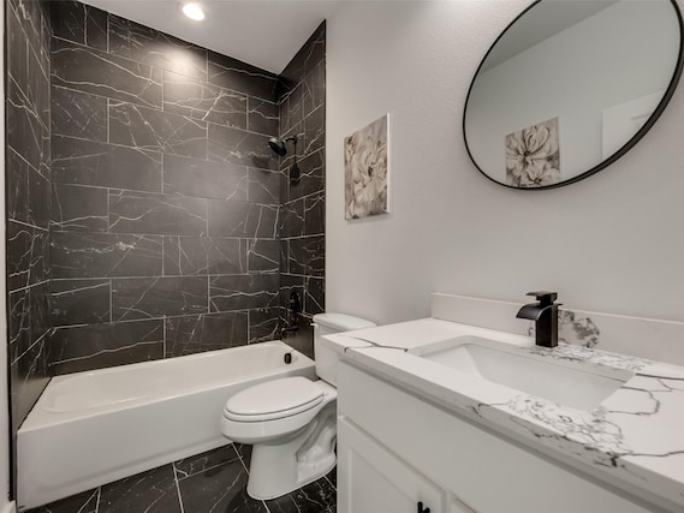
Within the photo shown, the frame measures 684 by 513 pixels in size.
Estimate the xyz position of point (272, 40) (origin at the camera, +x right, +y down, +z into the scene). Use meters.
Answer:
(-0.52, -1.64, 2.35)

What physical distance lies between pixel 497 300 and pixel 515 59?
87 cm

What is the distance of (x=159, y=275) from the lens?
2319 mm

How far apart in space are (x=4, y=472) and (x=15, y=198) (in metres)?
1.16

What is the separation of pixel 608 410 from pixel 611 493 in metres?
0.14

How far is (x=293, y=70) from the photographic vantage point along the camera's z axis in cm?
258

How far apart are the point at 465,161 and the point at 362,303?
96 centimetres

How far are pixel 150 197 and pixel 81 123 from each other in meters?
0.59

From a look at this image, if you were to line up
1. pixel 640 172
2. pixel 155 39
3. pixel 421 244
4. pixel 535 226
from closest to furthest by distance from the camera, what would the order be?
pixel 640 172 < pixel 535 226 < pixel 421 244 < pixel 155 39

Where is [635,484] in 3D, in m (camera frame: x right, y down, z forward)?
(0.37, 0.29, 0.37)

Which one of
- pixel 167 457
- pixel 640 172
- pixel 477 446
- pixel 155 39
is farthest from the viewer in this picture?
pixel 155 39

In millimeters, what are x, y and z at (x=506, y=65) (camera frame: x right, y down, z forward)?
(601, -693, 1080)

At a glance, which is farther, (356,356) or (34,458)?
(34,458)

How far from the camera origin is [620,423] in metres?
0.46

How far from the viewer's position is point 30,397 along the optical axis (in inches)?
64.3

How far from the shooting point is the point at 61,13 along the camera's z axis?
2.05 meters

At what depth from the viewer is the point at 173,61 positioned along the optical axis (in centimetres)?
237

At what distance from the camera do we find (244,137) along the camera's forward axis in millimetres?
2627

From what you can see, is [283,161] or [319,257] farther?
[283,161]

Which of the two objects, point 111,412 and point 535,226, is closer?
point 535,226

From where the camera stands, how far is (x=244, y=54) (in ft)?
8.31

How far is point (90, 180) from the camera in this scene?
2.13 m

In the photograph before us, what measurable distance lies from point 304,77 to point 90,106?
1.47 meters
